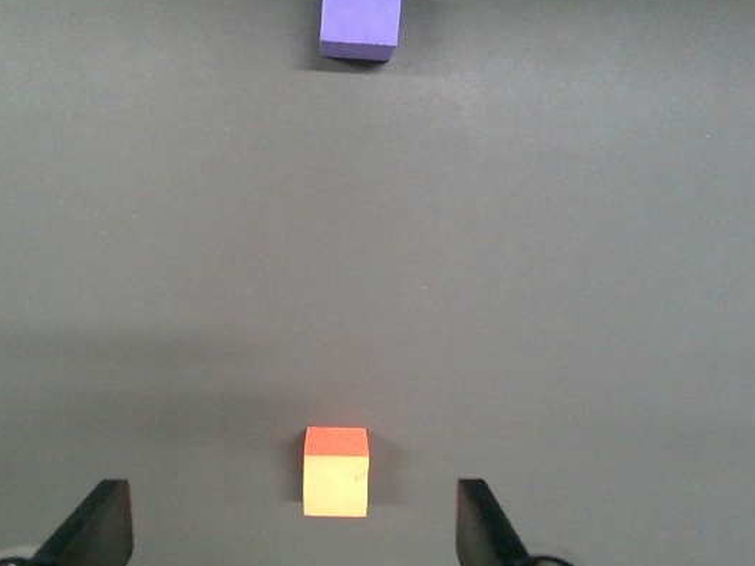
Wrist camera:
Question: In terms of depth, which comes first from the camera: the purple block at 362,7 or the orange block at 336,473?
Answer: The purple block.

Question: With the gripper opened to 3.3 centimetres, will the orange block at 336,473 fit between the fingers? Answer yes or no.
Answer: No.

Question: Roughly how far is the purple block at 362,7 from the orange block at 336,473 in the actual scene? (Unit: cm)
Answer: 39.8 centimetres.

